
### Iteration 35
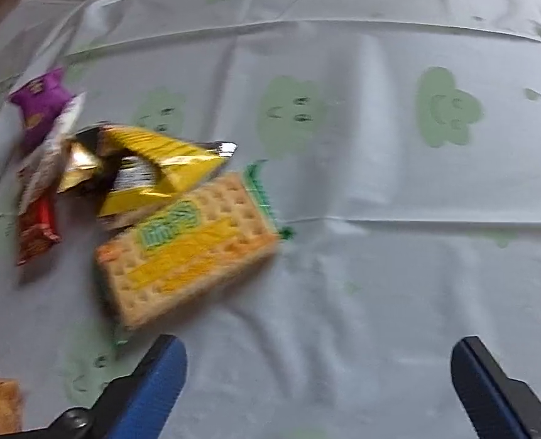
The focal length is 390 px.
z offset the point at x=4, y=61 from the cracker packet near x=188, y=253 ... 19.4 cm

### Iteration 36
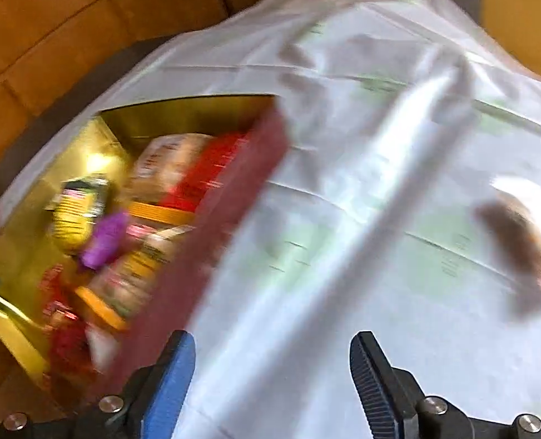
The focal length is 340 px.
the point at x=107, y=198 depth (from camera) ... 34.2 cm
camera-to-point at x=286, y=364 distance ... 18.6 cm
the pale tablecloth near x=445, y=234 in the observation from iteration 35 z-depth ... 18.0 cm
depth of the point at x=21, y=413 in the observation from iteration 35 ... 17.2 cm
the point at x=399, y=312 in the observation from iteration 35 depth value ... 16.7 cm
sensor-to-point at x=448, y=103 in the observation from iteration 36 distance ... 27.9 cm
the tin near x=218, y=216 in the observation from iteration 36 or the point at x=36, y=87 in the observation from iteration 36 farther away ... the point at x=36, y=87 in the observation from iteration 36
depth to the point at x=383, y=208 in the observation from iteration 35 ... 19.3 cm
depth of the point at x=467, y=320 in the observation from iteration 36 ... 16.7 cm
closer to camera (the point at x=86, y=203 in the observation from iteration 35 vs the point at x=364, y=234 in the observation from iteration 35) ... the point at x=364, y=234 in the observation from iteration 35
